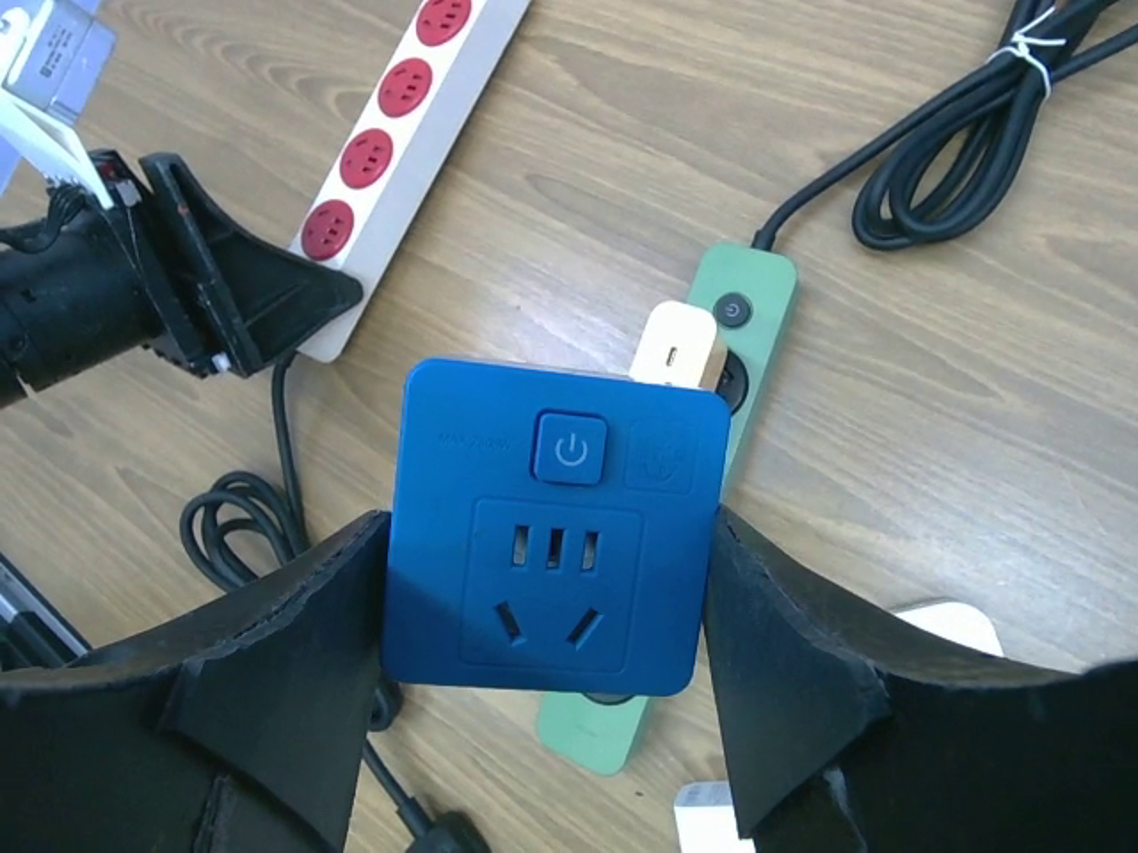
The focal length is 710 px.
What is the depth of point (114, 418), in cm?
47.0
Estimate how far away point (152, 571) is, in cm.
44.4
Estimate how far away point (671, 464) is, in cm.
12.9
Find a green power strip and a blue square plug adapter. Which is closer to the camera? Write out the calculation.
Green power strip: at (749, 285), depth ≈ 31.6 cm
Blue square plug adapter: at (559, 493), depth ≈ 12.7 cm
Depths: 12.7 < 31.6
Closer: blue square plug adapter
